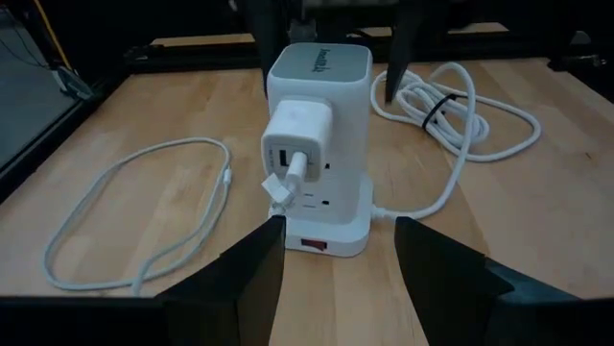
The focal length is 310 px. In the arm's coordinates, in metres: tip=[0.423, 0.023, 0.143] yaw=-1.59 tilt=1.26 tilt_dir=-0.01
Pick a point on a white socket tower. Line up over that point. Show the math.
White socket tower: at (321, 114)
Spot straight below the gripper: below the image
Offset right in the image ≈ -0.003 m
Offset up in the image ≈ 0.072 m
Image right, in the arm's axes = (cos(yaw), sin(yaw)) = (cos(-1.59), sin(-1.59)) = (-0.019, -1.000)
Image up, in the arm's axes = (-sin(yaw), cos(yaw)) = (1.000, -0.019)
Move = offset right · image right + offset up · image up = -0.003 · (-0.019, -1.000) + 0.072 · (1.000, -0.019) = (0.072, 0.002) m
Goal = tip + move = (0.423, 0.023) + (0.072, 0.002) = (0.495, 0.025) m
Distance to move = √(0.072² + 0.002²) = 0.072 m
Lined up before moving (within 0.02 m)? 0.072 ≥ 0.02, so no
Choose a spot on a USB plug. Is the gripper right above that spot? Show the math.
USB plug: at (292, 172)
Spot straight below the gripper: below the image
Offset right in the image ≈ -0.019 m
Offset up in the image ≈ 0.043 m
Image right, in the arm's axes = (cos(yaw), sin(yaw)) = (cos(-1.59), sin(-1.59)) = (-0.019, -1.000)
Image up, in the arm's axes = (-sin(yaw), cos(yaw)) = (1.000, -0.019)
Move = offset right · image right + offset up · image up = -0.019 · (-0.019, -1.000) + 0.043 · (1.000, -0.019) = (0.043, 0.018) m
Goal = tip + move = (0.423, 0.023) + (0.043, 0.018) = (0.466, 0.041) m
Distance to move = √(0.043² + 0.018²) = 0.047 m
Lined up (within 0.02 m)? 0.047 ≥ 0.02, so no
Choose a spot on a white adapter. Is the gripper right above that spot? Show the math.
White adapter: at (298, 144)
Spot straight below the gripper: below the image
Offset right in the image ≈ -0.015 m
Offset up in the image ≈ 0.054 m
Image right, in the arm's axes = (cos(yaw), sin(yaw)) = (cos(-1.59), sin(-1.59)) = (-0.019, -1.000)
Image up, in the arm's axes = (-sin(yaw), cos(yaw)) = (1.000, -0.019)
Move = offset right · image right + offset up · image up = -0.015 · (-0.019, -1.000) + 0.054 · (1.000, -0.019) = (0.054, 0.014) m
Goal = tip + move = (0.423, 0.023) + (0.054, 0.014) = (0.477, 0.037) m
Distance to move = √(0.054² + 0.014²) = 0.056 m
Lined up (within 0.02 m)? 0.056 ≥ 0.02, so no
